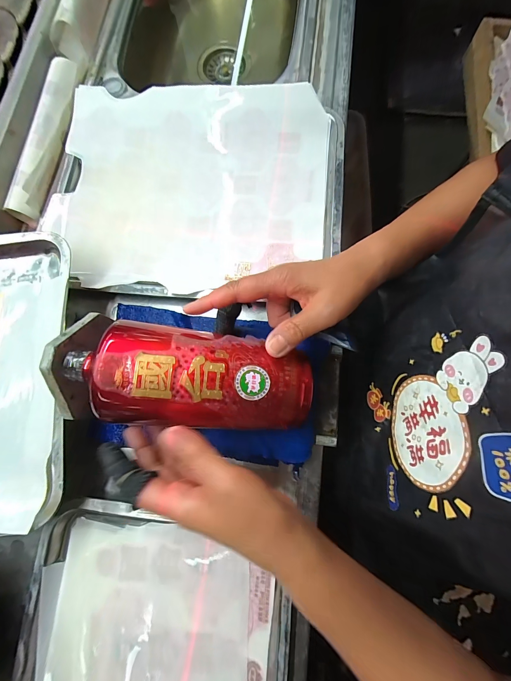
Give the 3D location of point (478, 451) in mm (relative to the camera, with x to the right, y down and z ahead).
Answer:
(142, 71, 181)

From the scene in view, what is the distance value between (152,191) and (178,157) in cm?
6.4

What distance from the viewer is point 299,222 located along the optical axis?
14.55 inches

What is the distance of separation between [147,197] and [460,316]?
412 mm

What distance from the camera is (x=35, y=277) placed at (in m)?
0.325

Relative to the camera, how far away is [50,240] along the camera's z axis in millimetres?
320

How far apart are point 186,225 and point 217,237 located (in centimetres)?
4.8

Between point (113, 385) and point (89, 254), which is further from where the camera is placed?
point (89, 254)

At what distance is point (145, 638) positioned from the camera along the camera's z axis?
0.281 meters

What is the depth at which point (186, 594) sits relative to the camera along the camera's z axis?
0.282m

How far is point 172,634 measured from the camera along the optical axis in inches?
10.95

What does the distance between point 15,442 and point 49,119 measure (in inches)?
18.38

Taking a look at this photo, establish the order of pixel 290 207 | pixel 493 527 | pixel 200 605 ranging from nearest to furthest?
pixel 493 527 < pixel 200 605 < pixel 290 207

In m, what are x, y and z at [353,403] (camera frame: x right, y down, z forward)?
(0.112, 0.072, 0.323)

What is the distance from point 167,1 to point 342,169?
2.303ft

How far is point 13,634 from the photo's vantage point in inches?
11.71

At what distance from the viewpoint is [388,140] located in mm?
1255

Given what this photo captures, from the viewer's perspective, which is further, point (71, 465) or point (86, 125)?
point (86, 125)

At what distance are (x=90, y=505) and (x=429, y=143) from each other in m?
1.748

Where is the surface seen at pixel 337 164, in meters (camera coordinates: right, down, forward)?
(0.107, -0.227, 0.367)

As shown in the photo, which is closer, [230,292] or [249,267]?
[230,292]

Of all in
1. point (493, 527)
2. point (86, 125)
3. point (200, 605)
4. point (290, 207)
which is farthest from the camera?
point (86, 125)

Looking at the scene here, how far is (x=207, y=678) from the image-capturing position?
0.267 meters
